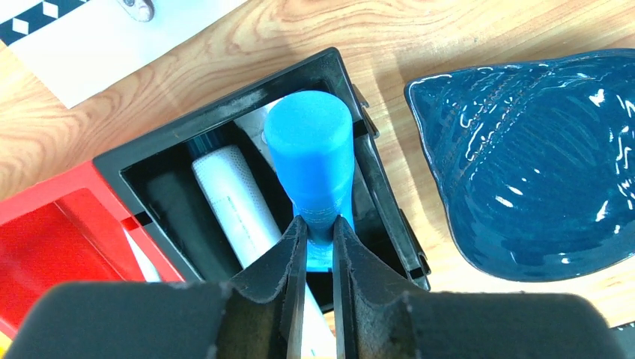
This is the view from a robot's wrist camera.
**Question:** From the camera, how far is the spot at pixel (460,39)? [mm]
**Answer:** Around 197 millimeters

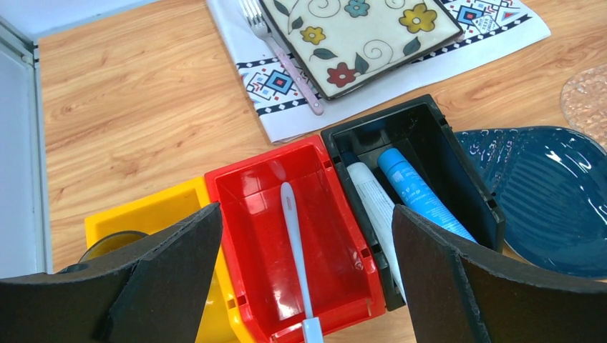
**Question:** From the camera, how far is the spot at pixel (341,61)? [mm]
**Answer:** Around 410 millimeters

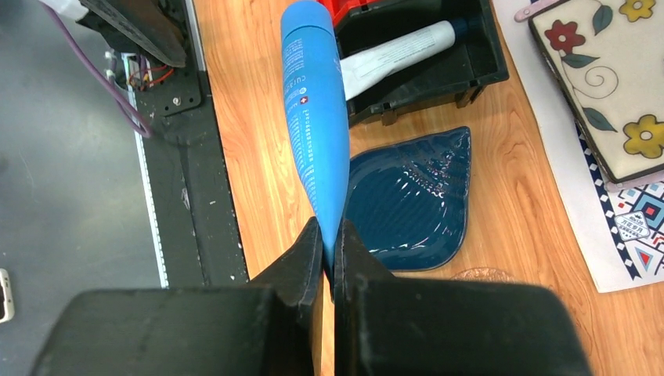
**Question:** From the camera, how far is the spot at pixel (144,42)? [mm]
**Answer:** Around 375 millimeters

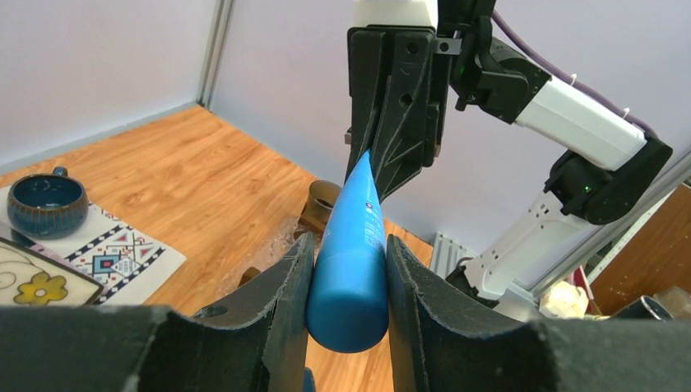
**Question:** From the camera, how far is the spot at pixel (30,161)? [mm]
**Answer:** Around 596 millimeters

